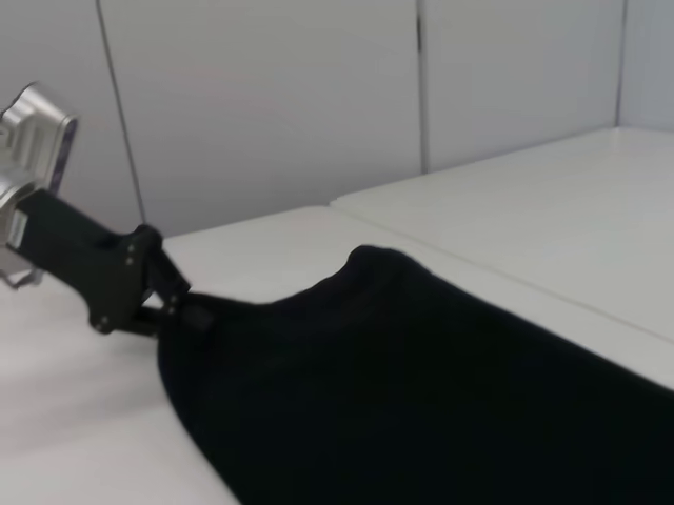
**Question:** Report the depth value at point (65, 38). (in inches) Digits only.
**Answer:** 29.3

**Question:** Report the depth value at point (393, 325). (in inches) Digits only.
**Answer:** 19.4

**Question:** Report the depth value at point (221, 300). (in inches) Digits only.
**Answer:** 21.7

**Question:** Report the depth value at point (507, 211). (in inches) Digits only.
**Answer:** 29.1

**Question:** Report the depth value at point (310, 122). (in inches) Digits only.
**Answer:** 34.1

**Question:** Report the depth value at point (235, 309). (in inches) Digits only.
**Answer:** 21.1

